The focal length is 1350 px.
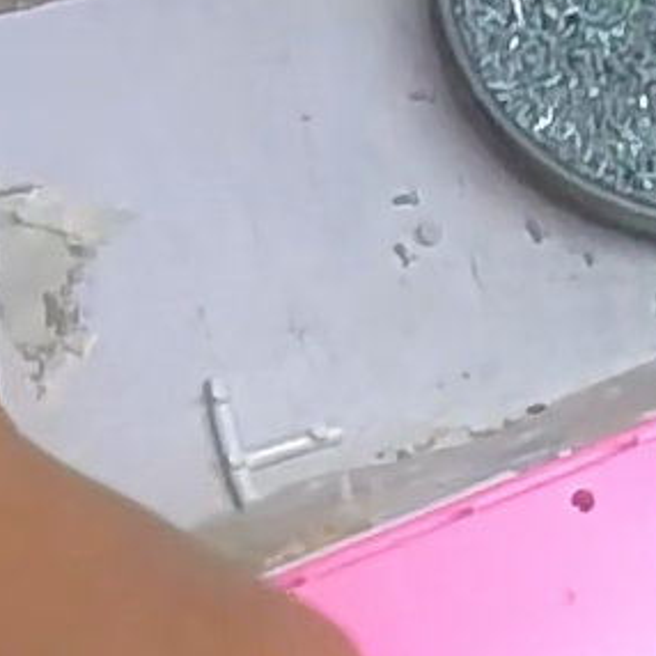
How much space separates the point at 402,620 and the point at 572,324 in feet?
0.359

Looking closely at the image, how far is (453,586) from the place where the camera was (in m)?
0.253

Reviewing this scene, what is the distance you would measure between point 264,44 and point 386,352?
90mm

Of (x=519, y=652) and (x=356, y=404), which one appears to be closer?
(x=519, y=652)

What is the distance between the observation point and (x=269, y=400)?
1.072 feet

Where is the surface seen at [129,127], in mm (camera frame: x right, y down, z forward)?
(-50, -51, 353)

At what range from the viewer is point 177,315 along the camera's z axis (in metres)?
0.337

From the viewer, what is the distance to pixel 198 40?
362 mm

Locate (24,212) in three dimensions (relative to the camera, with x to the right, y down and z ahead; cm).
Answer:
(-7.5, -2.8, 34.7)

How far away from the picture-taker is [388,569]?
0.253 m

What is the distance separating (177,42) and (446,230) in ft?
0.286

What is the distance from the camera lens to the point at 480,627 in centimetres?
25.0

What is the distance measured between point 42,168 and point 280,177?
5.9 cm

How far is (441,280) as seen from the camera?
0.337 metres

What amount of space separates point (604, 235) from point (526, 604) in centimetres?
11.7

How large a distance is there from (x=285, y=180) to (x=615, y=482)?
0.425 ft

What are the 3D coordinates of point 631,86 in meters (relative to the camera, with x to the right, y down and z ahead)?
(0.077, -0.061, 0.340)

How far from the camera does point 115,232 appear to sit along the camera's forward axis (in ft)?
1.128

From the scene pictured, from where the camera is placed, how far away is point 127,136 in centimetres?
35.2
